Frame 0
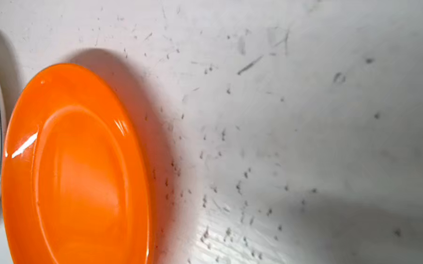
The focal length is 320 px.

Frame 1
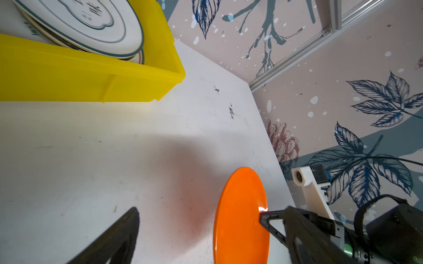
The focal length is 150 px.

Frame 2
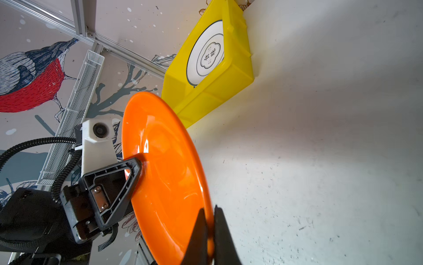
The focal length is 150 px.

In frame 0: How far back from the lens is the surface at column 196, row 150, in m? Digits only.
0.146
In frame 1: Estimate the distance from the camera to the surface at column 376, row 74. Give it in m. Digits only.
0.540
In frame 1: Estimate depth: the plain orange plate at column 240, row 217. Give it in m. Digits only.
0.225
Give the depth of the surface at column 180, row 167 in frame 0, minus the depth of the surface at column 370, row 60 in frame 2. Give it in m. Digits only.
-0.037
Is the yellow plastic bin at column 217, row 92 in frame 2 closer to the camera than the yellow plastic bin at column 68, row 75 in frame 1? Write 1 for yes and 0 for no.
0
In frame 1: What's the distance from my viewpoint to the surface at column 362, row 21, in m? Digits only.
0.579
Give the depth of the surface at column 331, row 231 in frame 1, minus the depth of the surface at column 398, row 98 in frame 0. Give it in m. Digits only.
0.105
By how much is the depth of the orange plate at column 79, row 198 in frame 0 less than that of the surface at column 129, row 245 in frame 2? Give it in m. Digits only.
0.458
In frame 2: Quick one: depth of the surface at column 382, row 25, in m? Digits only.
0.186
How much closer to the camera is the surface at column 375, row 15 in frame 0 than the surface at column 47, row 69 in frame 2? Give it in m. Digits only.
0.436
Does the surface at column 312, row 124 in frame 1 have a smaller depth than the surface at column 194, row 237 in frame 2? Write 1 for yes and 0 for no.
0
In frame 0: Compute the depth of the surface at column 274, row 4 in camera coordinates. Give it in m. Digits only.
0.128
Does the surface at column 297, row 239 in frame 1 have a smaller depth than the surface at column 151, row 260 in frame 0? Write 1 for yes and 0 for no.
1
